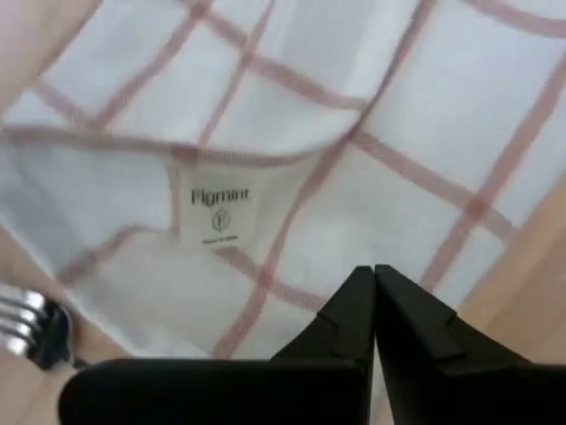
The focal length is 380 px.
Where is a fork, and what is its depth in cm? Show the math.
Position in the image: (11, 321)
Edges: (1, 346), (26, 288)
Apparent size = √((26 − 1)² + (346 − 288)²) = 63 px
True size ≈ 2.7 cm
Depth = focal length × true size / apparent size = 380 × 2.7 / 63 = 16.3 cm
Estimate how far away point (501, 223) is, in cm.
13.6
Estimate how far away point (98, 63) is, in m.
0.165
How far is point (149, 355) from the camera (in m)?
0.152
